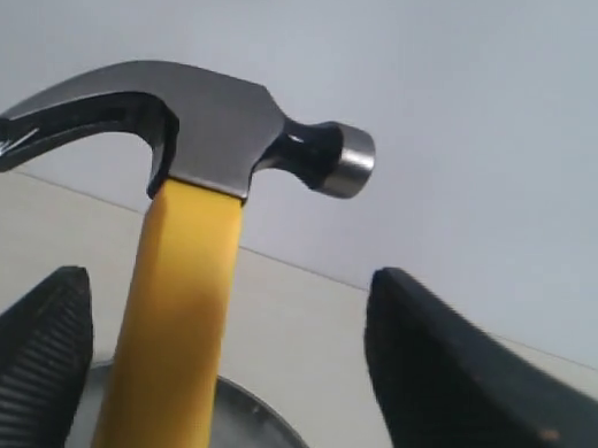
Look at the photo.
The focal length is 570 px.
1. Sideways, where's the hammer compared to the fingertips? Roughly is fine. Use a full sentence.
Laterally, the hammer lies away from the gripper tips by 14 mm left.
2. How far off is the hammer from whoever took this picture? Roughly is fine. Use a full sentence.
From where the picture was taken, the hammer is about 101 mm away.
